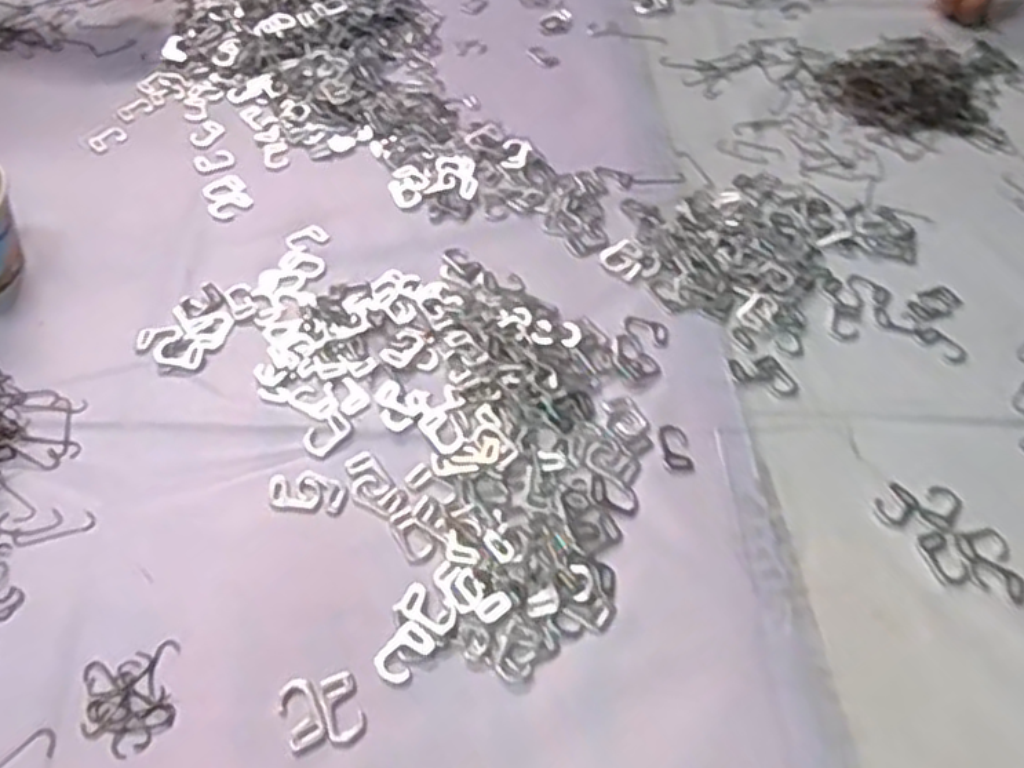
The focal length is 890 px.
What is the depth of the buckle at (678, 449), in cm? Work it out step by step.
Edge pixels: (669, 424), (682, 473)
Actual span: about 3.1 cm
Span in pixels = sqrt((682 - 669)^2 + (473 - 424)^2) = 51 px
Distance = focal length * actual span / span in pixels = 890 * 3.1 / 51 = 54.1 cm
